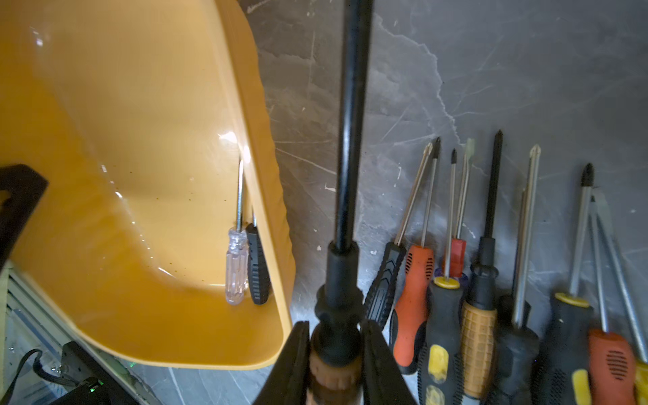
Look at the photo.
<question>What is the distance between the camera and point (214, 221)? Measure in millimeters. Return JSON.</question>
<answer>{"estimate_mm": 195}</answer>
<question>Looking at this photo, what's the depth of point (113, 292)? Measure in millimeters. Return JSON.</question>
<answer>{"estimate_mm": 181}</answer>
<question>At what distance from the camera does point (409, 205) appear? Measure in millimeters. Return JSON.</question>
<answer>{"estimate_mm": 170}</answer>
<question>What's the straight distance from point (214, 221) over to point (485, 47)? Measure in millimeters. Return JSON.</question>
<answer>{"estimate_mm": 234}</answer>
<question>Estimate how far from the lens point (485, 47) is. Measure in millimeters. Return JSON.</question>
<answer>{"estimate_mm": 148}</answer>
<question>Range to point (150, 322)? Measure in millimeters. Return JSON.</question>
<answer>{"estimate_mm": 190}</answer>
<question>What distance is point (102, 262) from the camera at? Measure in millimeters. Return JSON.</question>
<answer>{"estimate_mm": 178}</answer>
